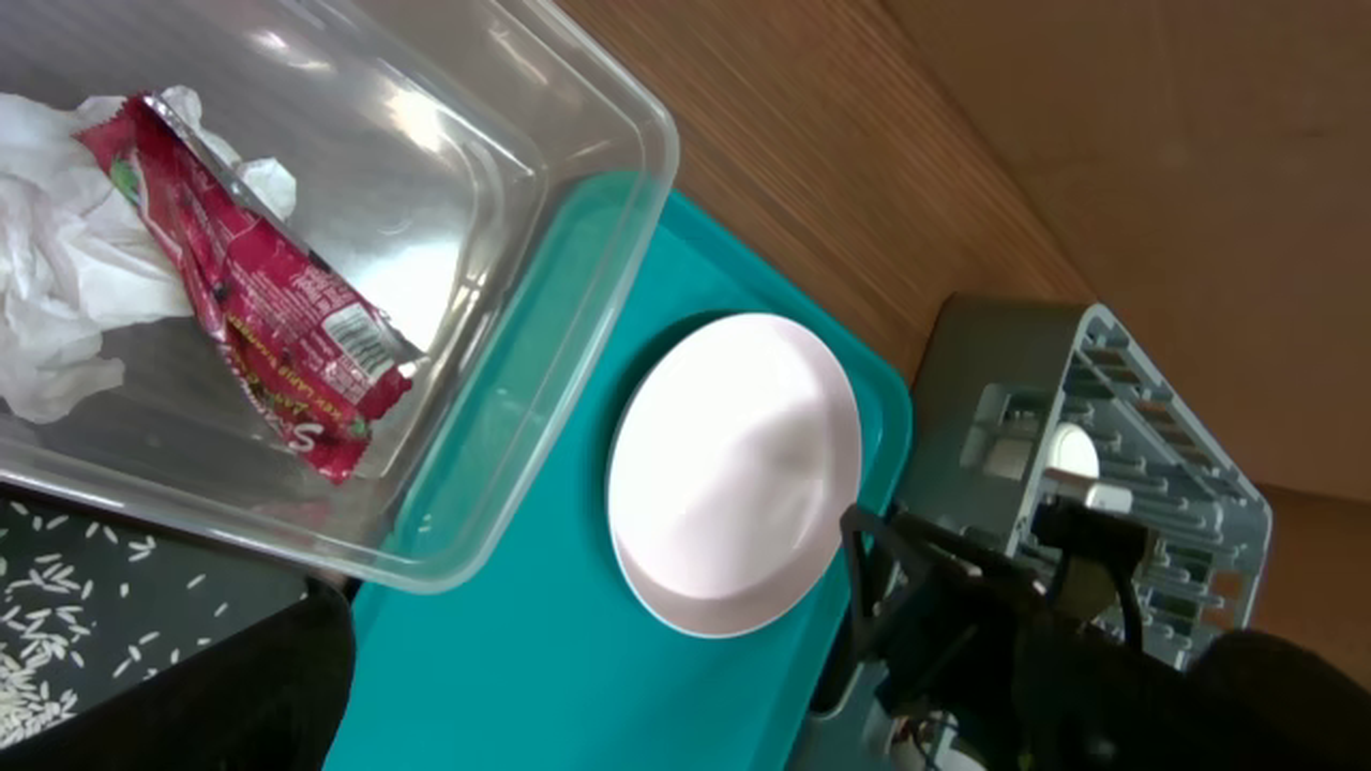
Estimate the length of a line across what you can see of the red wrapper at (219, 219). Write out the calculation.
Physical size ≈ 13.1 cm
Endpoints: (136, 99), (370, 435)
Size in pixels = √((370 - 136)² + (435 - 99)²) = 409 px
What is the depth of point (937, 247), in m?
0.517
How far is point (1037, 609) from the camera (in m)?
0.298
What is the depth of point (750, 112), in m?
0.403
